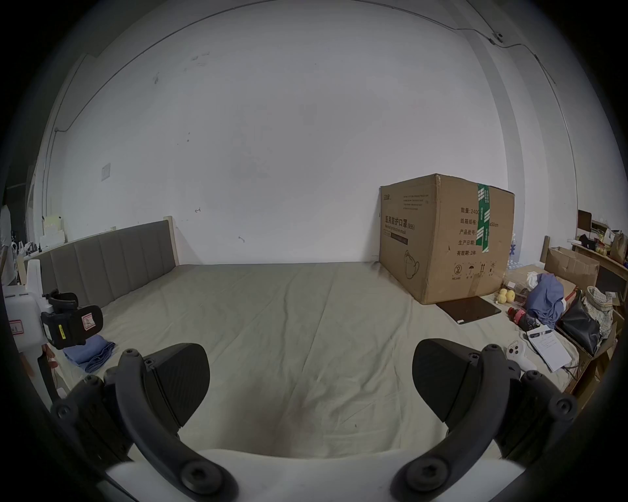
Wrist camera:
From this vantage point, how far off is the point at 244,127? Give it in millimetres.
1006
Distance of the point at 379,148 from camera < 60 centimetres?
nope
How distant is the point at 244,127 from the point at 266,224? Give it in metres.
0.685
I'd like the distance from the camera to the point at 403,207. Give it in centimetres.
81.7
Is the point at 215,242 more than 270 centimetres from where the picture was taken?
nope
